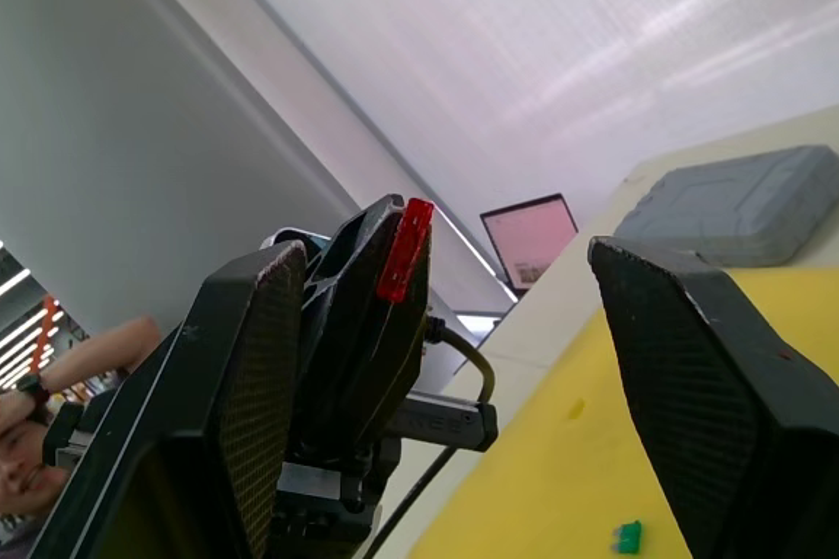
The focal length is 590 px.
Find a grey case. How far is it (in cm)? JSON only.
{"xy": [739, 205], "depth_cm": 55.5}
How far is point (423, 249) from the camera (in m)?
0.126
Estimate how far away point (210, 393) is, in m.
0.060
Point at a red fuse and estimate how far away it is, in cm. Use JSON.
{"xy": [404, 248], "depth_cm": 12.4}
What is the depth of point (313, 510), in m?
0.148
